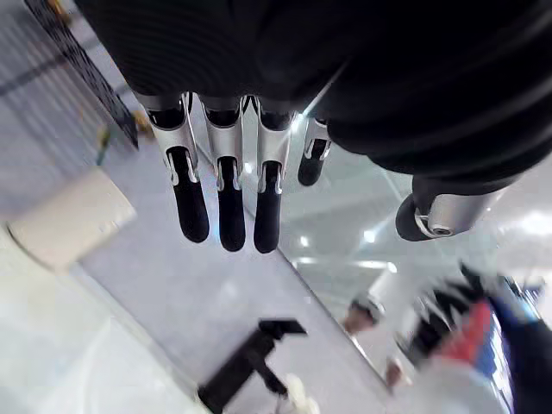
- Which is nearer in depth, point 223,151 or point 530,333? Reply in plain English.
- That would be point 223,151.
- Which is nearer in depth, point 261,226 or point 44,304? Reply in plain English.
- That would be point 261,226.
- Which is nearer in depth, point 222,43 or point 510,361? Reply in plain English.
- That would be point 222,43.
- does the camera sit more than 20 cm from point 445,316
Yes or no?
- Yes
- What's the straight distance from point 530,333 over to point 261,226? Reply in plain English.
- approx 40.2 cm
